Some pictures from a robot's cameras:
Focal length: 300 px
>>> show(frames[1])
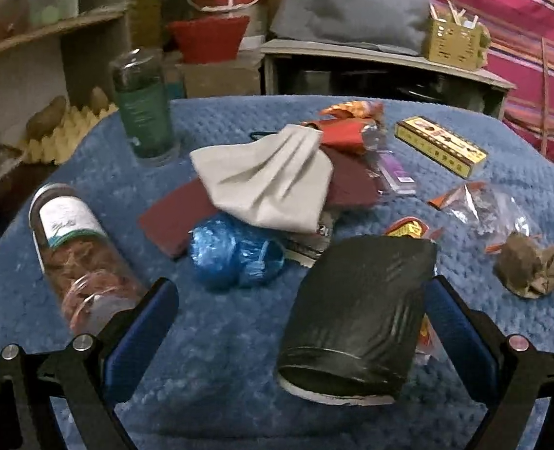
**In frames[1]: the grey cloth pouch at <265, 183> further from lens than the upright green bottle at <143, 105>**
no

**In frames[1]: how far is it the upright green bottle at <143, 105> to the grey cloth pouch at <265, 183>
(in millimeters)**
Looks like 177 millimeters.

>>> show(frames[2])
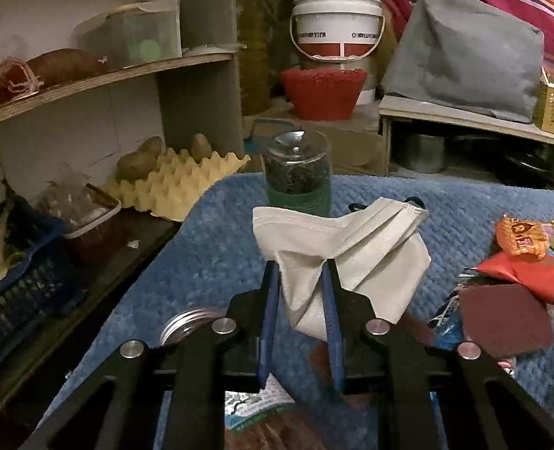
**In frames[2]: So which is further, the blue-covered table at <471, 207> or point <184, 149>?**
My answer is point <184, 149>.

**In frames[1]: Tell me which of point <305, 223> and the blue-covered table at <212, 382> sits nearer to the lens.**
I'd say the blue-covered table at <212, 382>.

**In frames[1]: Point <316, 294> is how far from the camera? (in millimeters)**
129 millimeters from the camera.

